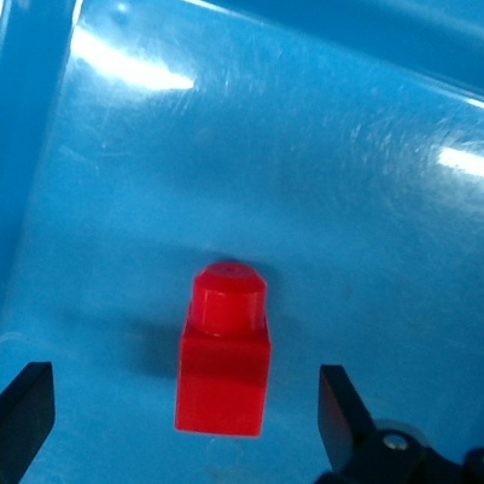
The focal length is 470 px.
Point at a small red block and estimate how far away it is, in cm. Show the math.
Pixel: (223, 357)
Edges: (217, 435), (233, 262)
Apparent span = sqrt((233 - 217)^2 + (435 - 262)^2) = 174 px
Actual span ≈ 6.2 cm
Distance = focal length * actual span / apparent span = 470 * 6.2 / 174 = 16.7 cm
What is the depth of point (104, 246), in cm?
18.1
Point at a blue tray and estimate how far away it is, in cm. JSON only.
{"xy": [308, 140], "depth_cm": 16.8}
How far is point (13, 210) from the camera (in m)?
0.172
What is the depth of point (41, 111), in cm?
16.4
